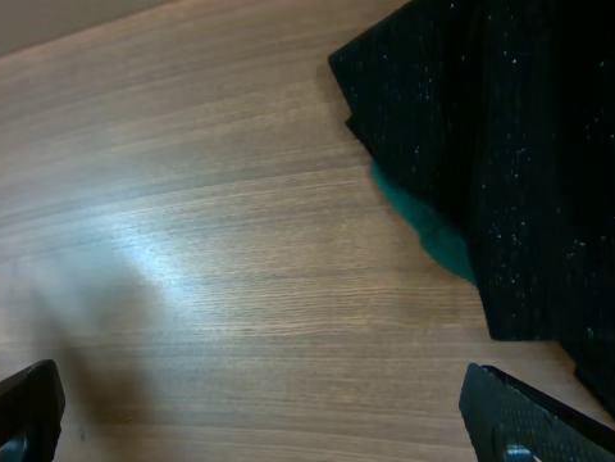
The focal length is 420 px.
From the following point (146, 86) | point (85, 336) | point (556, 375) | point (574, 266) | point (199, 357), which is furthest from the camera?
point (146, 86)

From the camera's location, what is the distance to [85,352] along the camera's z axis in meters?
0.421

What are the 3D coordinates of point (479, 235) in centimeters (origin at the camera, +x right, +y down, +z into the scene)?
(11.4, 0.3, 28.8)

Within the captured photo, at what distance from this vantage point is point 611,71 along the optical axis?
10.71 inches

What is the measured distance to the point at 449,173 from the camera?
333 millimetres

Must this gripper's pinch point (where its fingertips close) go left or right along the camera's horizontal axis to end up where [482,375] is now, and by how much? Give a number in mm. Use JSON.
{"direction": "right", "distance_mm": 46}

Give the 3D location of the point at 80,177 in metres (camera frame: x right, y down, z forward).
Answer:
(-0.264, -0.062, 0.459)

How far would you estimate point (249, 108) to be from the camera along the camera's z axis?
42.5 cm

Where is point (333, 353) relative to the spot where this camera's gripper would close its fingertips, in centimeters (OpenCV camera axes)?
(3.1, 7.3, 27.4)

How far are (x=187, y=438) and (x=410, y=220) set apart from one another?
0.947ft

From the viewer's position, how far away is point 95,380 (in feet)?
1.356

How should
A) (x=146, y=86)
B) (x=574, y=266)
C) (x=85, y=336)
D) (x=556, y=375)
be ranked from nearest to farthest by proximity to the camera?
(x=574, y=266) → (x=556, y=375) → (x=85, y=336) → (x=146, y=86)

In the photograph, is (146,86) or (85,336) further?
(146,86)

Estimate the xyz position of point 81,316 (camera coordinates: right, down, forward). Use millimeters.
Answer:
(-245, 92, 429)

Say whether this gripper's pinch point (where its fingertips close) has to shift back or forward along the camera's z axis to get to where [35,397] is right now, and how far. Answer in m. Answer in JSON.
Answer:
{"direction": "back", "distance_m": 0.017}

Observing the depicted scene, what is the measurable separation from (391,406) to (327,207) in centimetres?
18.0

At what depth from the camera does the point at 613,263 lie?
0.257 meters

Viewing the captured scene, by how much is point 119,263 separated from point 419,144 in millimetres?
321

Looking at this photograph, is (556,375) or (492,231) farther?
(556,375)

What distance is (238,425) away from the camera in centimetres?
37.6

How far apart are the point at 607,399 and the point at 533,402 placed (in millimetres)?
272

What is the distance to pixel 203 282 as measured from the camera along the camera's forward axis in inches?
15.96

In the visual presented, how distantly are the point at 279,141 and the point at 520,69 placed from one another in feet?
0.694

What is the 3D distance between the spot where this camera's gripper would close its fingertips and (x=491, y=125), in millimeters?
257

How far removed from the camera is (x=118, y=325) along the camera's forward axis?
418 mm

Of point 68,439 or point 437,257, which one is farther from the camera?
point 68,439

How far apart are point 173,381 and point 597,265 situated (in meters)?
0.355
